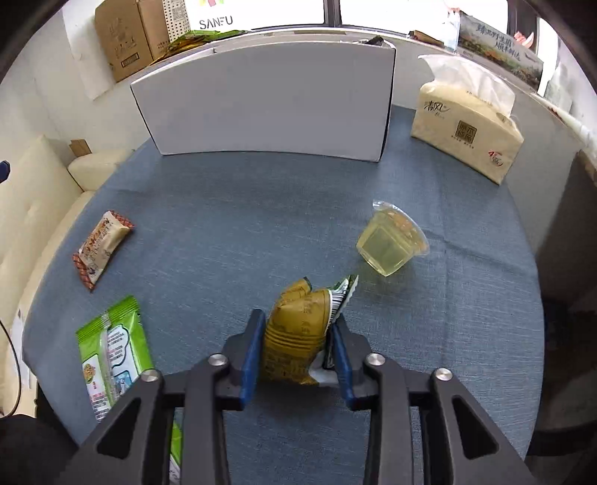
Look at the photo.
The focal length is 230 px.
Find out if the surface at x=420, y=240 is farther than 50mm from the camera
yes
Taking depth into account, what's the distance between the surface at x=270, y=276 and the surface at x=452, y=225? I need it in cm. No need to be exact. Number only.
15
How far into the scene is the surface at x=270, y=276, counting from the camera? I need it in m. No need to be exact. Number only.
0.15
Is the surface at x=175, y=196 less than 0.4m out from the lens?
yes
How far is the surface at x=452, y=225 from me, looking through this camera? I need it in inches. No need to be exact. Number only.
6
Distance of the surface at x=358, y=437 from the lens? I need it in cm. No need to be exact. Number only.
9
